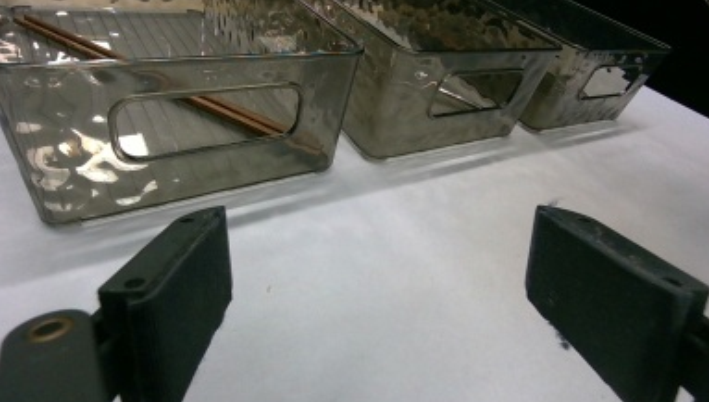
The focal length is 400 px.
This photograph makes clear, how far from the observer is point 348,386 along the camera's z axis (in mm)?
150

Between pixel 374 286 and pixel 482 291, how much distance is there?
56mm

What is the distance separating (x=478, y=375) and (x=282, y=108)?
0.208m

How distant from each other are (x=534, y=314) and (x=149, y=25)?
1.215 feet

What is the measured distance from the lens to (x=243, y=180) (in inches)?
8.32

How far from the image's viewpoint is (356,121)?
0.263 metres

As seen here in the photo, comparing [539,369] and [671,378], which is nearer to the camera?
[671,378]

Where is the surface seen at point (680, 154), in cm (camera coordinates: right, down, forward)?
(31.6, -4.5, 39.2)

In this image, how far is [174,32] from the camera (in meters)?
0.345

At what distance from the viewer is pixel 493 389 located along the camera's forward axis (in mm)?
163

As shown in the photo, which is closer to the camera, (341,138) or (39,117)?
(39,117)

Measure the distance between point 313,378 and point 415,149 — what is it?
0.172 metres

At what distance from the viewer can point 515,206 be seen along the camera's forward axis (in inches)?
10.40

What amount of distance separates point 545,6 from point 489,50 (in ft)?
0.945

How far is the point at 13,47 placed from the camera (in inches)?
10.55

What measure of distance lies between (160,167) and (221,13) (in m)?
0.225

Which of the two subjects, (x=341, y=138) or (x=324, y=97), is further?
(x=341, y=138)

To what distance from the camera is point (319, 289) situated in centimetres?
18.0

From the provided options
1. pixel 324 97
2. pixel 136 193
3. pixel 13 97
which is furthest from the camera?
pixel 324 97

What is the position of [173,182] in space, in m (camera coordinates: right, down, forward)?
(-0.086, -0.009, 0.188)

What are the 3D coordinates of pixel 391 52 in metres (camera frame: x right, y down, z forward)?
(0.020, -0.081, 0.219)

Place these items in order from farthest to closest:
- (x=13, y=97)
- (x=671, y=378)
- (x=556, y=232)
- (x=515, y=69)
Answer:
(x=515, y=69) → (x=13, y=97) → (x=556, y=232) → (x=671, y=378)

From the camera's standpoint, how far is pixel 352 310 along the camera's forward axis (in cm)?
17.6
